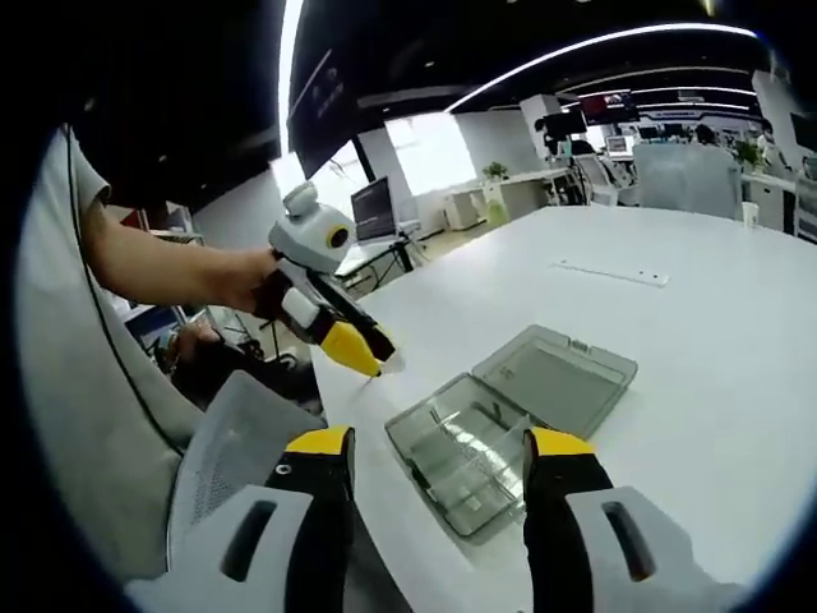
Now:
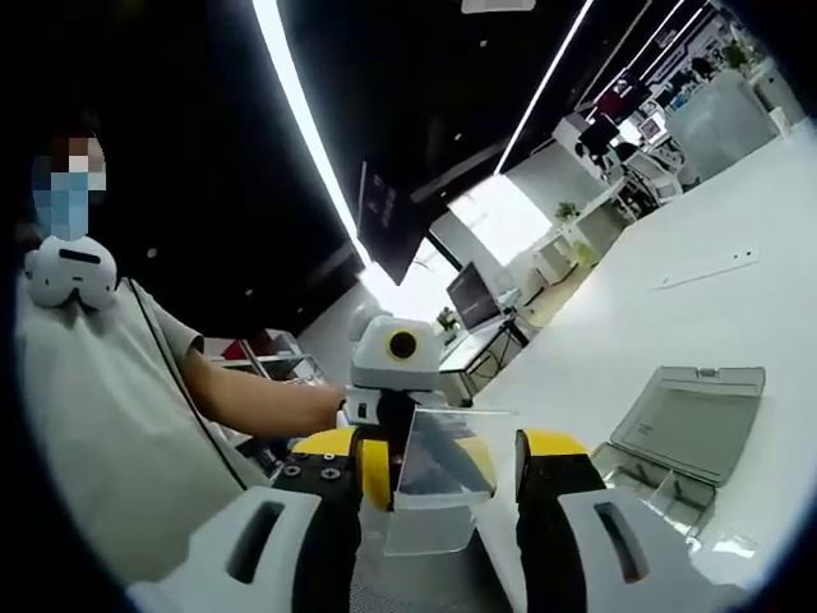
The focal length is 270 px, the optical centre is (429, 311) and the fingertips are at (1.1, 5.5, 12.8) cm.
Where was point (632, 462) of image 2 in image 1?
[489, 400]
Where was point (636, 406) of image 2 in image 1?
[503, 350]
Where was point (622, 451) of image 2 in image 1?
[481, 386]
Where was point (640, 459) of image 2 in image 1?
[498, 398]
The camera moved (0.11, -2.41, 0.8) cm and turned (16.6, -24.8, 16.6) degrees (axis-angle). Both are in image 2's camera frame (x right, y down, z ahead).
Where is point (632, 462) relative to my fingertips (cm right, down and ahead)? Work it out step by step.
Match in image 1: (489, 400)
Lens distortion: too large to triangulate
Depth by eye ≈ 18.6 cm
Right of the camera ≈ 20.9 cm
Down from the camera ≈ 15.7 cm
From the fingertips = (right, down, depth) - fingertips = (20.9, 15.7, 18.6) - (1.1, 5.5, 12.8) = (19.8, 10.2, 5.8) cm
Between the fingers? no
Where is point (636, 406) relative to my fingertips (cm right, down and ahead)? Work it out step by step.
Match in image 1: (503, 350)
Lens distortion: too large to triangulate
Depth by eye ≈ 23.3 cm
Right of the camera ≈ 24.2 cm
Down from the camera ≈ 11.2 cm
From the fingertips = (right, down, depth) - fingertips = (24.2, 11.2, 23.3) - (1.1, 5.5, 12.8) = (23.1, 5.7, 10.5) cm
Between the fingers? no
